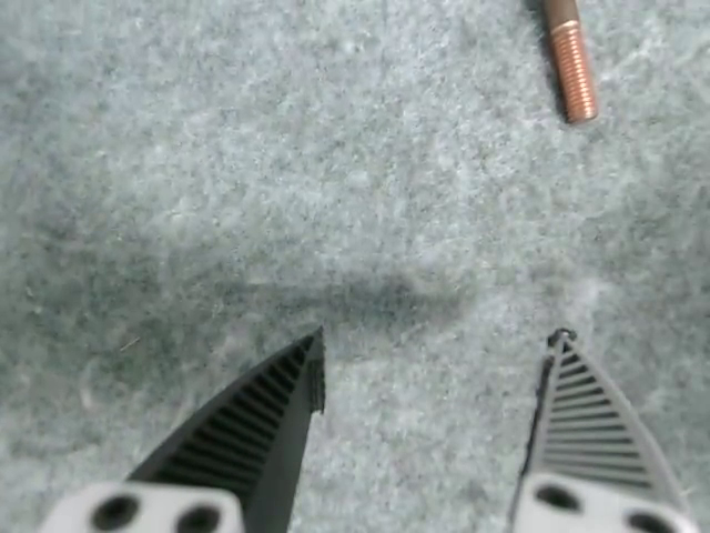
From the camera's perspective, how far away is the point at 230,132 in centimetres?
16.0

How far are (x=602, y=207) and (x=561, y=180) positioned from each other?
15 millimetres

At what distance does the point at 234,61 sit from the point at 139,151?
0.042m

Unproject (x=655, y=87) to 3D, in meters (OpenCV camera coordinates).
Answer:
(0.098, -0.058, 0.164)

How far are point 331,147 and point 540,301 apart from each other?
0.082 m

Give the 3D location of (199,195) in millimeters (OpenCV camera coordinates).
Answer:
(-49, -22, 157)

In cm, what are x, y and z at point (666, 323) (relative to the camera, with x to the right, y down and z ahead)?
(9.7, 1.8, 15.6)

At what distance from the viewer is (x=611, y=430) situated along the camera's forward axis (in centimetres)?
8.4

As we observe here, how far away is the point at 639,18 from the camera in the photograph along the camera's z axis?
16.6 centimetres

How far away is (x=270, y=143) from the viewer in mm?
160

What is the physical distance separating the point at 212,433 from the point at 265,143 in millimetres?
97

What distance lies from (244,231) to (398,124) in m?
0.060

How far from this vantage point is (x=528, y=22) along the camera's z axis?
0.165 meters

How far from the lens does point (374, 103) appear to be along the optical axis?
162 mm

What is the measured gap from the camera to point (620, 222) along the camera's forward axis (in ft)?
0.522

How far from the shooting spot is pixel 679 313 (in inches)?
6.16

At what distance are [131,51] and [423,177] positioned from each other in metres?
0.102

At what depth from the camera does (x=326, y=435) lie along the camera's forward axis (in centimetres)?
15.1
